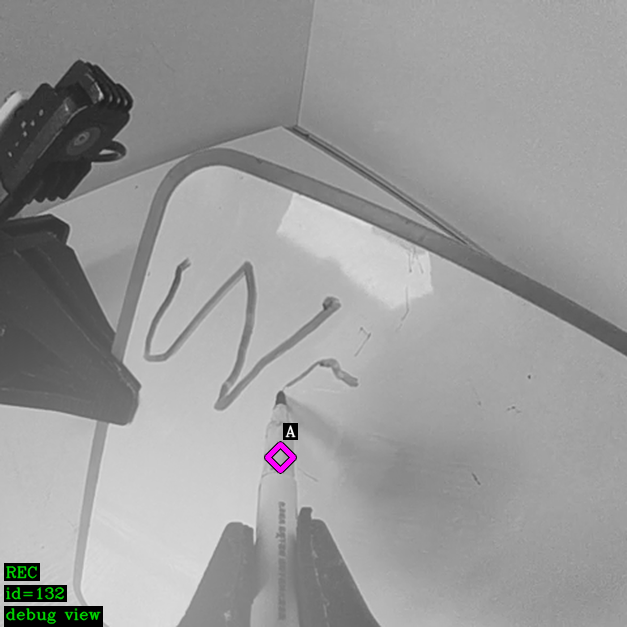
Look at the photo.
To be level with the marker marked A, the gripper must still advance 0.025 metres.
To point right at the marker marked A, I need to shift 0.000 metres to the left and 0.002 metres up.
